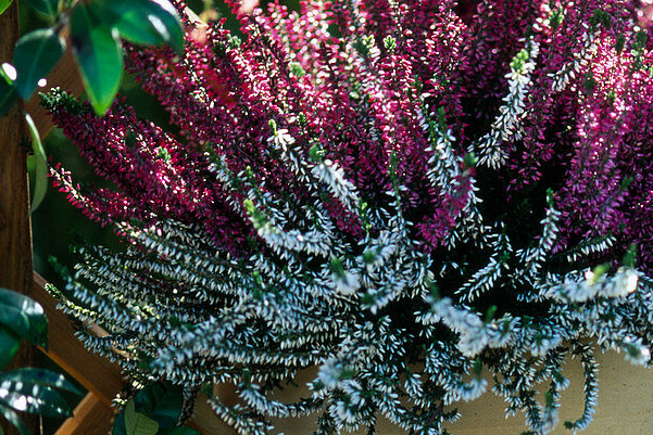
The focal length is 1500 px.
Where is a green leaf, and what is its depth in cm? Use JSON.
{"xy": [97, 55], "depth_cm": 68.8}
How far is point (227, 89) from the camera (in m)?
0.83
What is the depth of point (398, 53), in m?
0.82
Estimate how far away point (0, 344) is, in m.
0.75
